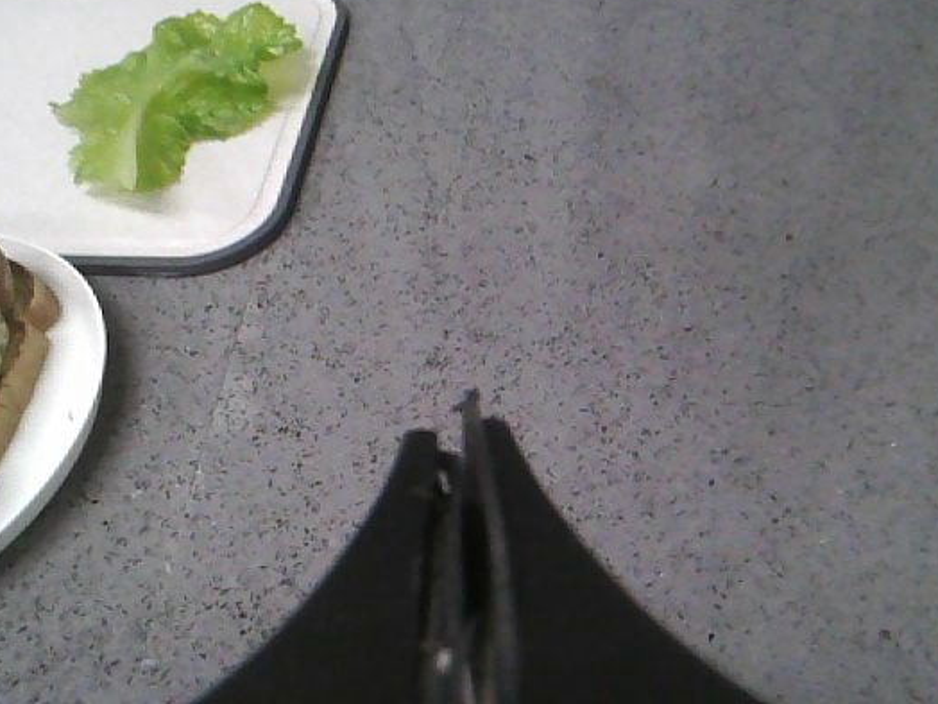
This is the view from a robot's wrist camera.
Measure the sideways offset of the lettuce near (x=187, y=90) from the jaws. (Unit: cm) 13.9 centimeters to the left
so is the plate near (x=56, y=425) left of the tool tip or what yes
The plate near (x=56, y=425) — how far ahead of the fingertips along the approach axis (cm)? 20.0 centimeters
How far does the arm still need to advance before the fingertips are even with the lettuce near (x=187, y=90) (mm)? 365 millimeters
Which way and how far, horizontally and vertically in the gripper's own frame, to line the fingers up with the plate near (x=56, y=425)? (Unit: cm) 15.4 centimeters to the left, 11.2 centimeters down
